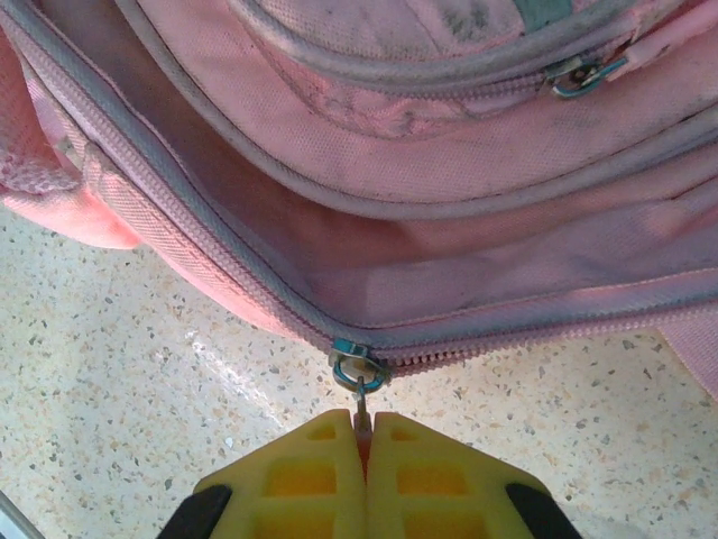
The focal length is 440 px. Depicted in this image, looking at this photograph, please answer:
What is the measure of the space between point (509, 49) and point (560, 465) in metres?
0.146

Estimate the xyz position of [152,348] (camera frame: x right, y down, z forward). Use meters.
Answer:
(-0.097, 0.035, 0.203)

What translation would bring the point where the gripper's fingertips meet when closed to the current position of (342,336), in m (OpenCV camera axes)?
(-0.006, -0.020, 0.010)

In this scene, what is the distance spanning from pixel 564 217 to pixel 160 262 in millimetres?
172

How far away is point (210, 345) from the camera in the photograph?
197mm

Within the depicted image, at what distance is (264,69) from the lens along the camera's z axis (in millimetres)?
109

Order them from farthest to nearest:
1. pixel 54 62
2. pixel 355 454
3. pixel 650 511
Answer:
1. pixel 650 511
2. pixel 54 62
3. pixel 355 454

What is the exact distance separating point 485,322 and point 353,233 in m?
0.044

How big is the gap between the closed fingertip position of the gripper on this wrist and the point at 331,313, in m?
0.031

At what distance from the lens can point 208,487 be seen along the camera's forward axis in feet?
0.209

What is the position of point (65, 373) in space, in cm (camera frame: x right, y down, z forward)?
(-14.4, 4.8, 21.2)

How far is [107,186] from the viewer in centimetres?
10.3

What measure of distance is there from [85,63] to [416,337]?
0.098m

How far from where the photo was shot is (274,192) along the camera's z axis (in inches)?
4.85

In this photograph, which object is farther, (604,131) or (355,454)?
(604,131)

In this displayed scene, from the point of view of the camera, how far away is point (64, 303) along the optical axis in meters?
0.215

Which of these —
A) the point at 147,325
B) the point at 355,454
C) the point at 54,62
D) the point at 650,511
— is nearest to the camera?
the point at 355,454

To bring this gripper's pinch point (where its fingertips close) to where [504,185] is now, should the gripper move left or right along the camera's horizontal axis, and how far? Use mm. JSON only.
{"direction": "right", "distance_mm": 36}

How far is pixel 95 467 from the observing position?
20.5 centimetres

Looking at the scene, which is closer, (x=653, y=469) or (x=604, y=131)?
(x=604, y=131)

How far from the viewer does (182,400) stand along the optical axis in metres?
0.198

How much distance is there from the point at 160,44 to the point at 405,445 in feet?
0.365

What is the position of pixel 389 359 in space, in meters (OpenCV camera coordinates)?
(0.007, 0.020, 0.101)

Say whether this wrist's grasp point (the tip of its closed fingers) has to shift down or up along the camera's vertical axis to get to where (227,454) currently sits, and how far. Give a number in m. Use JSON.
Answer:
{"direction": "down", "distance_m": 0.044}

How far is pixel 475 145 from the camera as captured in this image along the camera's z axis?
110mm

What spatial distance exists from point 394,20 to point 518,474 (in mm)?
91

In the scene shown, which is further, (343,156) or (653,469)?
(653,469)
